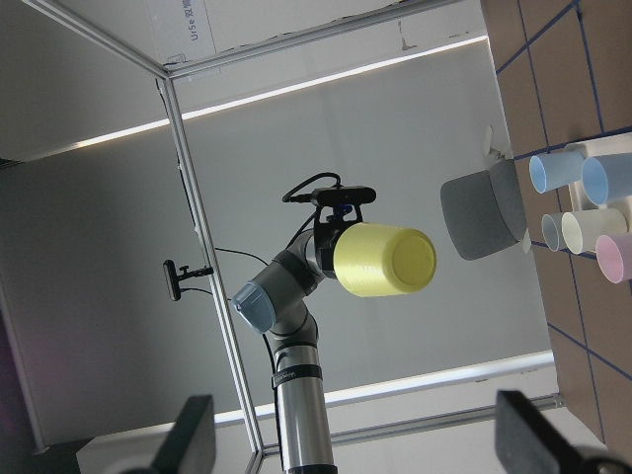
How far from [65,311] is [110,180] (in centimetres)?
86.2

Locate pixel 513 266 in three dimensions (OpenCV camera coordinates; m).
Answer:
(1.050, 0.156, 2.462)

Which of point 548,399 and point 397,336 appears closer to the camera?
point 548,399

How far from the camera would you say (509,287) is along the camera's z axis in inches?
97.55

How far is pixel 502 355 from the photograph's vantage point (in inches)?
99.37

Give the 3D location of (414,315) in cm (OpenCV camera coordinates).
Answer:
(53.6, 43.7, 256.1)

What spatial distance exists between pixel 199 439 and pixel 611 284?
0.980 m

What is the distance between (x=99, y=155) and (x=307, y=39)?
1856 millimetres

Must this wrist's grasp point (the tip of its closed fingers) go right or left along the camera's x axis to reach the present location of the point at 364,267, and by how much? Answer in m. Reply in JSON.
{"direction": "right", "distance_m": 0.034}

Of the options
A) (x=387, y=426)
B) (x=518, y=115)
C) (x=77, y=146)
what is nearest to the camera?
(x=518, y=115)

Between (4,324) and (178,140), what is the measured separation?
2.266m

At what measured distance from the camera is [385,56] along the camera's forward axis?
2.446 meters

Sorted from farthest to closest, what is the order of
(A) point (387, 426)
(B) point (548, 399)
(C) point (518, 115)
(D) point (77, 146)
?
(D) point (77, 146) > (A) point (387, 426) > (B) point (548, 399) > (C) point (518, 115)

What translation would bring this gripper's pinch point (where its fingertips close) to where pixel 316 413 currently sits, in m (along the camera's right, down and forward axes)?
(-0.014, 0.209, 0.536)

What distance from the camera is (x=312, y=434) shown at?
0.672m

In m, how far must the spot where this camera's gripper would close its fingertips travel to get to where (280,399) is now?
0.587

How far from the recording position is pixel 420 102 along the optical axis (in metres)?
2.446

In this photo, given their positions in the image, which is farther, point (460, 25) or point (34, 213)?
point (34, 213)

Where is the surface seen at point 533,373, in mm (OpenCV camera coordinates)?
(1163, 737, 2473)

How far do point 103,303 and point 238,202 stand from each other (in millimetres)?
1040

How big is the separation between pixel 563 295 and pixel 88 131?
2.602 meters

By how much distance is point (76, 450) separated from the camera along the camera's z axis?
9.284 feet

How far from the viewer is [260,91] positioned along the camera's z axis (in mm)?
2556

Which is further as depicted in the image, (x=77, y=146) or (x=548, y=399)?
(x=77, y=146)

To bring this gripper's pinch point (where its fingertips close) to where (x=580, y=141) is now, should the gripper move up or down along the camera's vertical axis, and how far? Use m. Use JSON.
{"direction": "up", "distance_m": 0.242}

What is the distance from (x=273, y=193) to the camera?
2.604m

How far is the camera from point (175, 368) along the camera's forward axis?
108.32 inches
